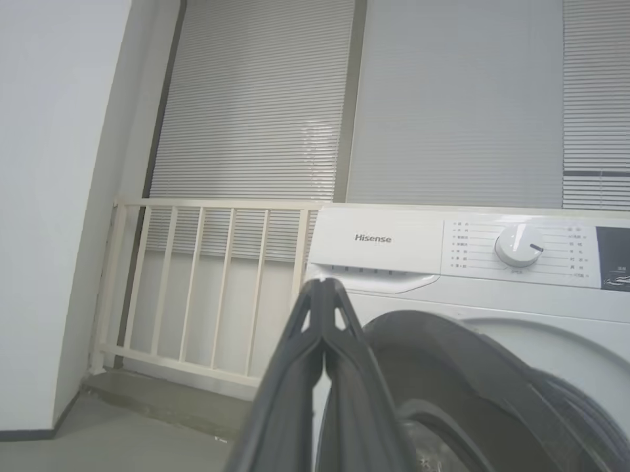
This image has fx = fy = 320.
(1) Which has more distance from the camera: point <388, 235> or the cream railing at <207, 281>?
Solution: My answer is the cream railing at <207, 281>.
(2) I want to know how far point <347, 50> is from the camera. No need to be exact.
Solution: The camera is 1374 millimeters from point <347, 50>.
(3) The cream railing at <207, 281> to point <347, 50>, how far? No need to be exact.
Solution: ~1156 millimeters
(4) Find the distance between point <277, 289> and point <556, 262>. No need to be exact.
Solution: About 987 millimeters apart.
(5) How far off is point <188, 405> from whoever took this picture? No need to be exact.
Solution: 1271 millimeters or so.
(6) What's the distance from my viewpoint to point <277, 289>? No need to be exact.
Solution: 1244 millimeters from the camera.
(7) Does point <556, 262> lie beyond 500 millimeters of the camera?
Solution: Nope.
